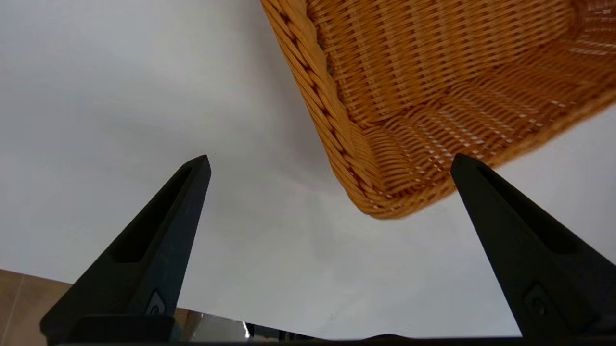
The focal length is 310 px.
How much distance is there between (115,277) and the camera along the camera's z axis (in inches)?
2.71

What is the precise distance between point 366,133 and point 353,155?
0.263 ft

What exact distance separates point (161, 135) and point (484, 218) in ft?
0.748

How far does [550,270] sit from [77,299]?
0.344ft

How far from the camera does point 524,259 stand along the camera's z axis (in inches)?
3.18

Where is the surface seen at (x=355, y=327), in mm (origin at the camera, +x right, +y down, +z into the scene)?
(47, 167, 344)

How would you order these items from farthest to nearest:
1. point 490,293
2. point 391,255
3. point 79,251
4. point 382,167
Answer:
point 490,293 > point 391,255 > point 79,251 > point 382,167

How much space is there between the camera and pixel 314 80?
16.5 cm

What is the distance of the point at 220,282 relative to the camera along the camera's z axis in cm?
28.9

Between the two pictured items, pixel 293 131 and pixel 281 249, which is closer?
pixel 293 131

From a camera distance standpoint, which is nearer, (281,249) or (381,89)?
(381,89)

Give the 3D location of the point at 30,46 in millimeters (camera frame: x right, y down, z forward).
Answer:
(-188, -87, 206)

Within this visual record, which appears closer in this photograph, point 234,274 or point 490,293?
point 234,274

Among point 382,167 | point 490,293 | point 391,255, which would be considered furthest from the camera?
point 490,293

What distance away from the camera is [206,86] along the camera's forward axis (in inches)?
9.36

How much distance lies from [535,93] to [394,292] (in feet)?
0.769

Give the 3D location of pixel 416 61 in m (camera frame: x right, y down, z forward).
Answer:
(0.086, -0.096, 0.256)

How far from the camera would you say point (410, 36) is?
24.9 centimetres

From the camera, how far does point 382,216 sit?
7.89 inches

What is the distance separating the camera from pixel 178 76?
23.1 centimetres

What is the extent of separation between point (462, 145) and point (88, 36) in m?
0.274

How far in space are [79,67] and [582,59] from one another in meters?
0.378

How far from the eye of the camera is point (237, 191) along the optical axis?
26.8 cm
